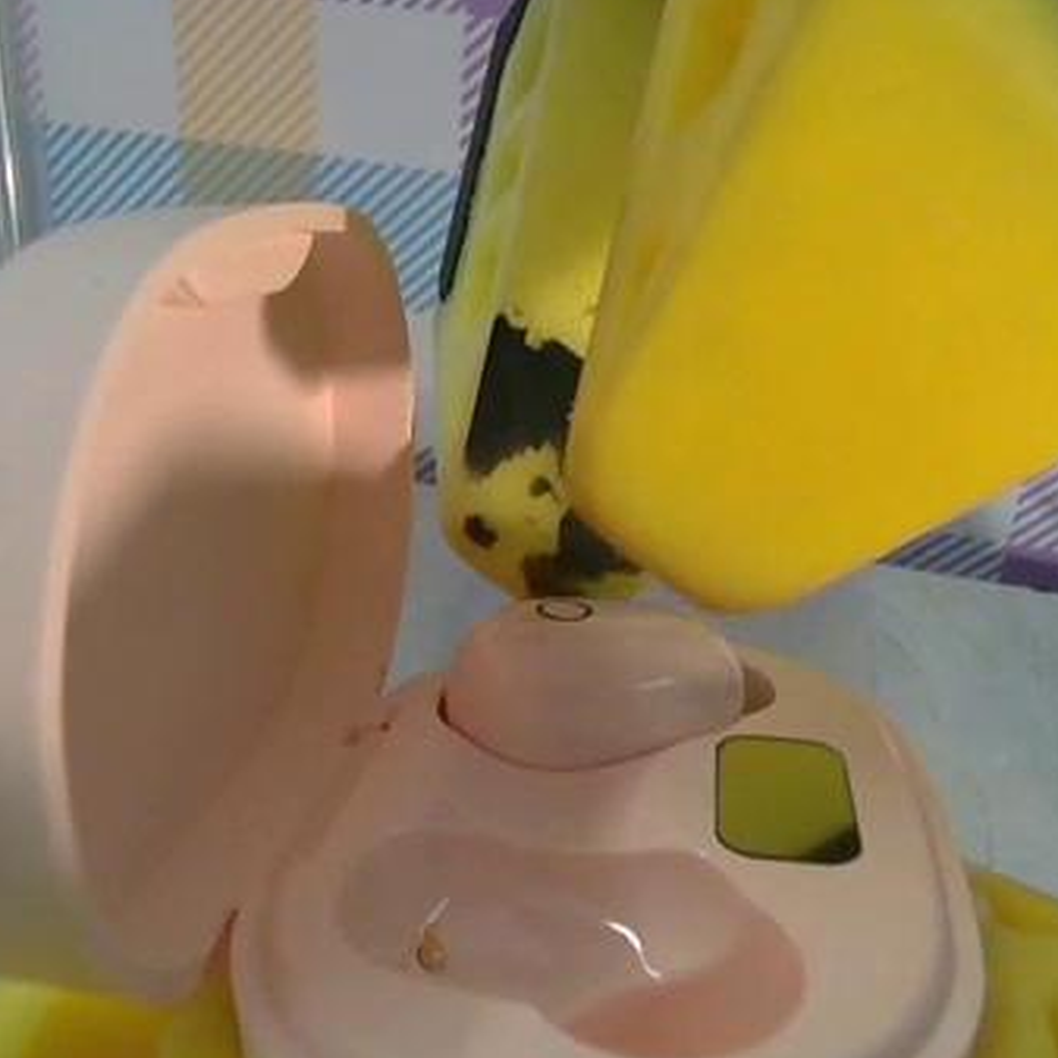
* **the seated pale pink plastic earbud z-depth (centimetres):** 8.3
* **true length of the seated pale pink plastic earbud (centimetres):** 2.1
